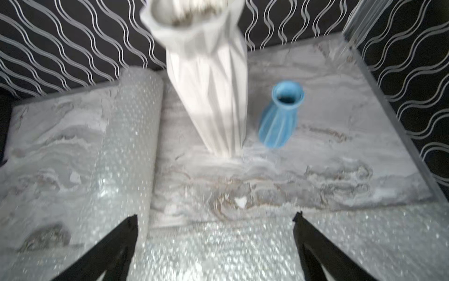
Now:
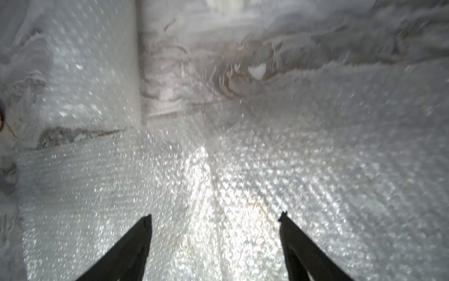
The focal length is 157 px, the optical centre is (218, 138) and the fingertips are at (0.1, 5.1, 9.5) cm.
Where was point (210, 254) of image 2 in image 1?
out of view
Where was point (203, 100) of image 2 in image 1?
[200, 219]
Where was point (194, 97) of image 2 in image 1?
[194, 215]
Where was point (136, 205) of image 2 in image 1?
out of view
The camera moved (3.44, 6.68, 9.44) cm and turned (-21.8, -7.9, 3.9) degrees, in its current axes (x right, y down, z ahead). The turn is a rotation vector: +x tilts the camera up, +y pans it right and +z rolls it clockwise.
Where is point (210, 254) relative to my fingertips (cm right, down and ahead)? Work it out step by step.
Same point in image 1: out of view, so can't triangulate
Depth by eye ~ 20.4 cm
Right of the camera ~ -1.0 cm
Down from the camera ~ 14.1 cm
From the fingertips = (right, down, depth) - fingertips = (-1.0, 14.1, 20.4) - (0.1, 5.1, 9.5) = (-1.1, 9.0, 10.9) cm
Would closing now pinch that exact spot? no
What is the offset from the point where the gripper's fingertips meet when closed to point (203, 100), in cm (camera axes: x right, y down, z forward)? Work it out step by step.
Same point in image 1: (200, 219)
Lens distortion: small, but non-square pixels can throw off triangulation
Depth by eye ~ 21.0 cm
Right of the camera ~ -1.9 cm
Down from the camera ~ -4.7 cm
From the fingertips = (right, down, depth) - fingertips = (-1.9, -4.7, 21.0) - (0.1, 5.1, 9.5) = (-2.0, -9.8, 11.5) cm
Would closing now pinch that exact spot? no
